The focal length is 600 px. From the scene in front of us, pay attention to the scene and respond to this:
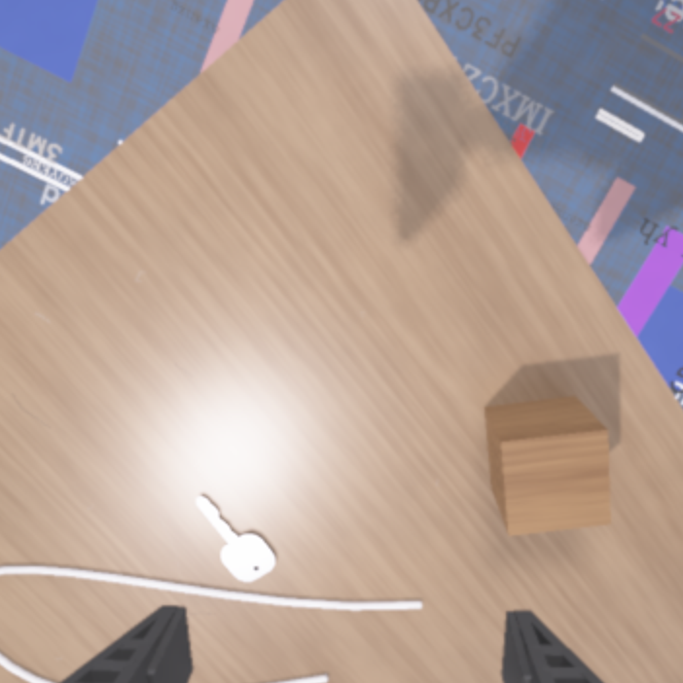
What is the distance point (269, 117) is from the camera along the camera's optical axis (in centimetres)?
26.8

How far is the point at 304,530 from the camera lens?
1.026ft

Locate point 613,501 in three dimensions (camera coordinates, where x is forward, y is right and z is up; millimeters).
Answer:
(297, 140, -82)

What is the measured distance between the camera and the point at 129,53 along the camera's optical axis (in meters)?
0.267

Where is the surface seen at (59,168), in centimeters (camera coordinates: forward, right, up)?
(28.0, -12.4, 7.6)

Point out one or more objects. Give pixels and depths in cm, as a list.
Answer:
- key [240,547]: 31.4 cm
- cube [547,466]: 24.8 cm

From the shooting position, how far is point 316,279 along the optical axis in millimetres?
282

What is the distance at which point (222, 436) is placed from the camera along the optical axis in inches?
11.95

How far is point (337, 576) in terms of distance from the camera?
31.8 centimetres

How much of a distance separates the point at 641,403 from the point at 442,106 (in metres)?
0.168

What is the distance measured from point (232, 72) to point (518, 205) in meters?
0.136

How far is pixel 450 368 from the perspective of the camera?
28.7cm

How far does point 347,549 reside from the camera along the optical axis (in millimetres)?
314
